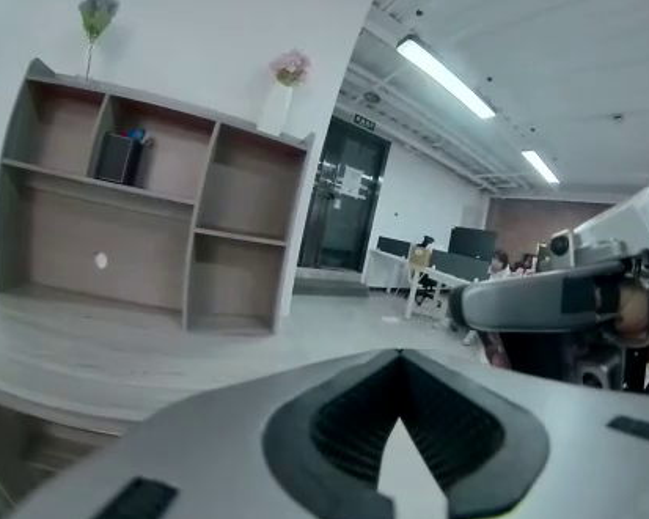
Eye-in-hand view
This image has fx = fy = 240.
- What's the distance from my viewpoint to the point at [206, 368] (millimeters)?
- I'd estimate 478 mm.
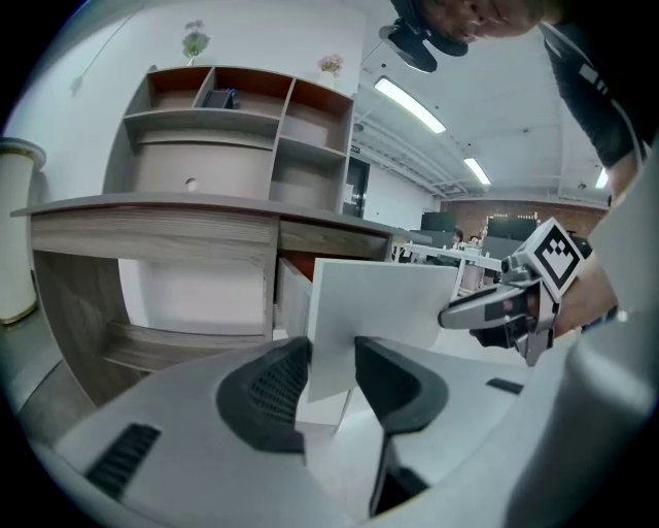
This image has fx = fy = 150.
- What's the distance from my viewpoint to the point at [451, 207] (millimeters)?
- I'd estimate 4275 mm.
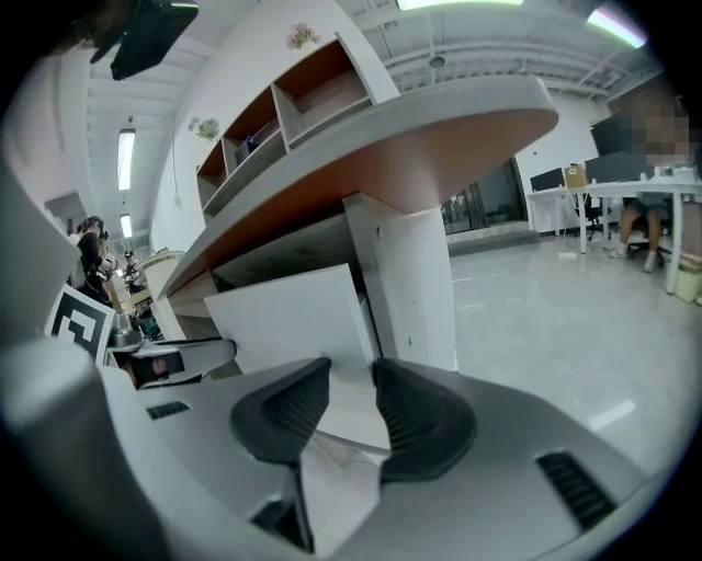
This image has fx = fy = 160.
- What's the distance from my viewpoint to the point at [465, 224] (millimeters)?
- I'd estimate 2519 mm.
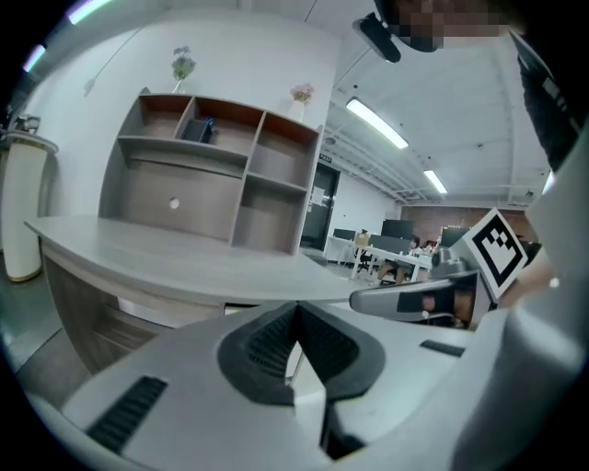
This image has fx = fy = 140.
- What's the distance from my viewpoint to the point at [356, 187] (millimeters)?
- I'd estimate 3893 mm.
